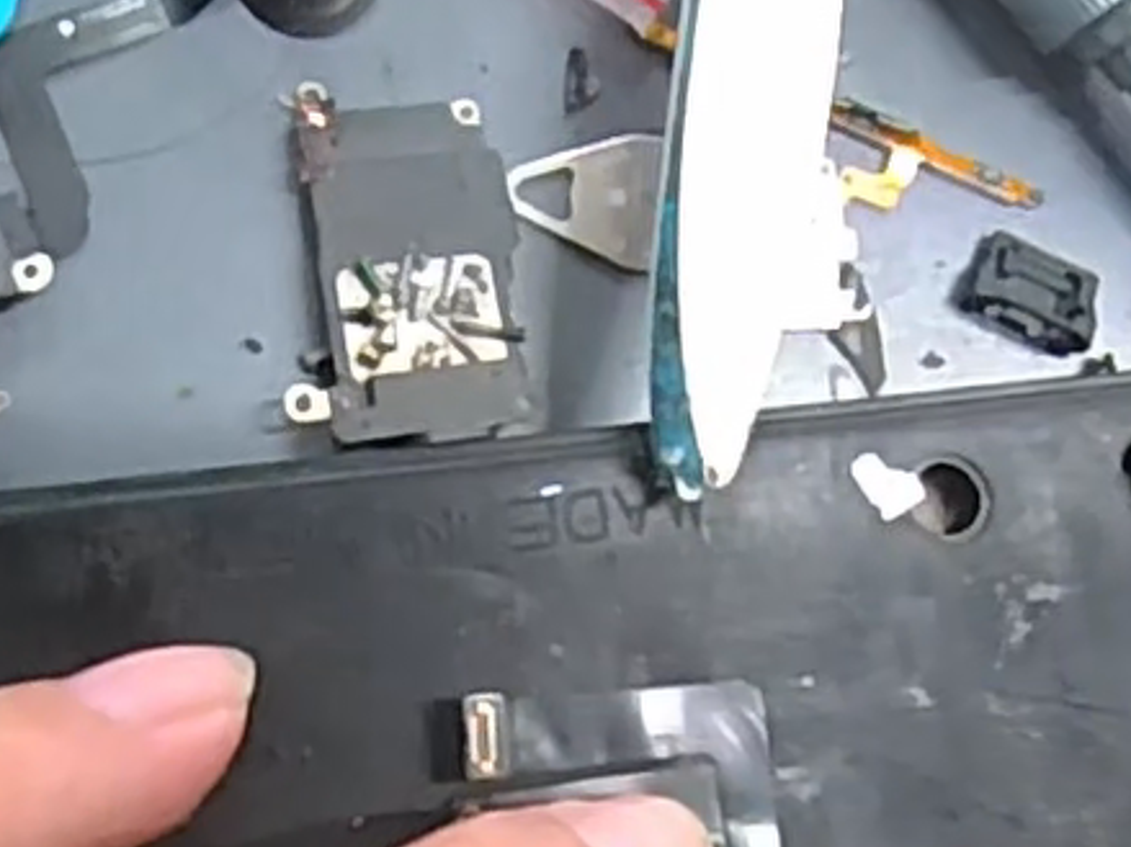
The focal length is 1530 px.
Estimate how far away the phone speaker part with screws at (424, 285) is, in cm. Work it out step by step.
Endpoints: (408, 106), (408, 441)
Real size ~ 3.2 cm
Size in pixels = 441 - 106 = 335 px
Distance = focal length * real size / size in pixels = 1530 * 3.2 / 335 = 14.6 cm
